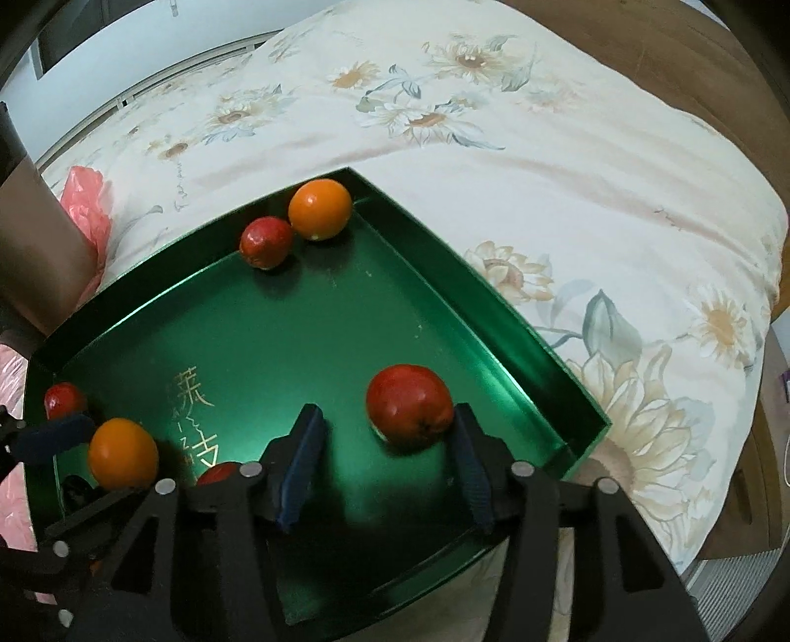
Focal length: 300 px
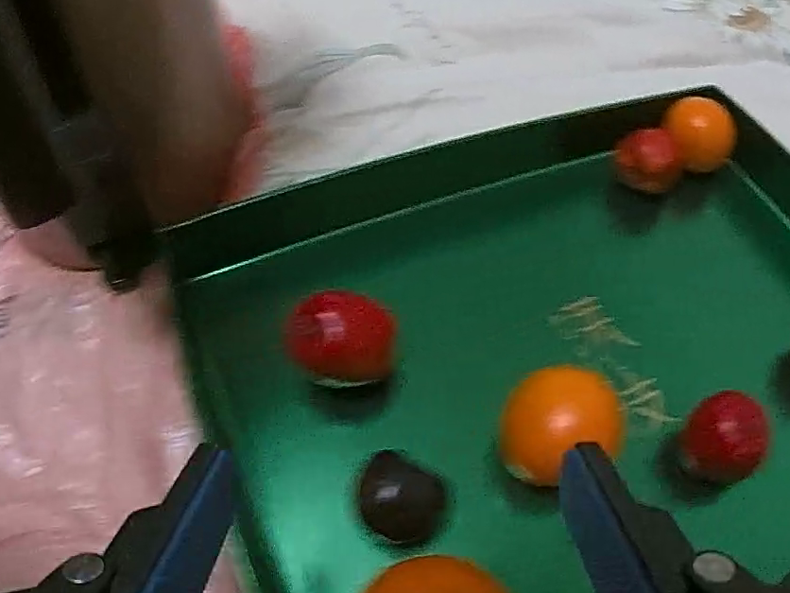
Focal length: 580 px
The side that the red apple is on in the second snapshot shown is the right.
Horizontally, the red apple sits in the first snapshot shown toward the left.
